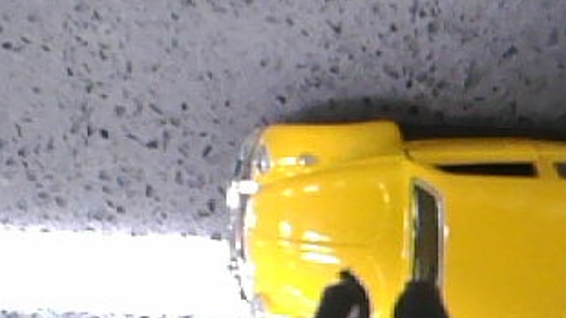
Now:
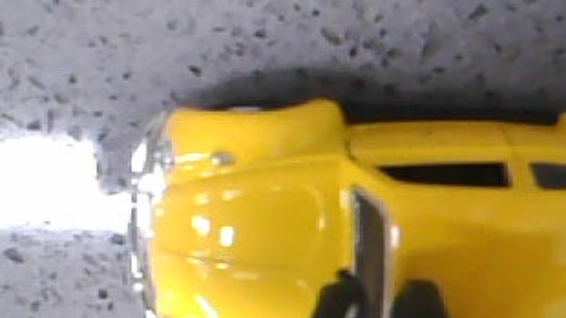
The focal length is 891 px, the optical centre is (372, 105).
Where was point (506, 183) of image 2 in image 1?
[536, 176]
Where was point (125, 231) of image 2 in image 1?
[223, 226]
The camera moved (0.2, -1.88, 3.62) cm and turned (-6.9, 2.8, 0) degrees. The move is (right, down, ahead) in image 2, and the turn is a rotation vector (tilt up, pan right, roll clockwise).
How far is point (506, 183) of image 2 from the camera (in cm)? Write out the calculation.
Match in image 1: (536, 176)
Lens distortion: small
With the camera's turn undone = (536, 176) rotated by (6.9, -2.8, 0) degrees = (491, 68)
Disparity in y = 68 - 183 = -115 px
Pixels from centre = 68 - 105 = -37 px
Depth = (focal length * move down - pixels from centre * move ahead) / disparity = (891 * (-1.88) - (-37) * 3.62) / (-115) = (-1675.08 - (-133.94)) / (-115) = -1541.14 / (-115) = 13.4 cm
